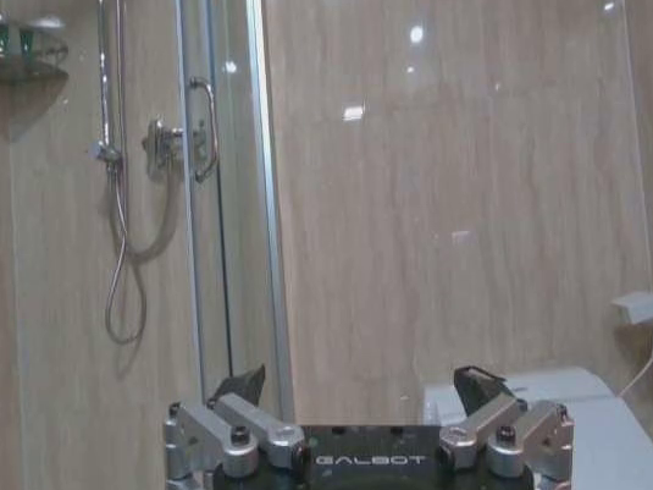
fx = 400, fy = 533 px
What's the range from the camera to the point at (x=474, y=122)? 100.0 cm
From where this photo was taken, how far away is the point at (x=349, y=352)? 101.6 cm
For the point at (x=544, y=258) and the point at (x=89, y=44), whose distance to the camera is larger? the point at (x=89, y=44)
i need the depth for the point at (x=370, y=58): 104.4 cm
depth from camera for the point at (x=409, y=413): 99.0 cm
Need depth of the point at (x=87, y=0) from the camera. 112.9 cm
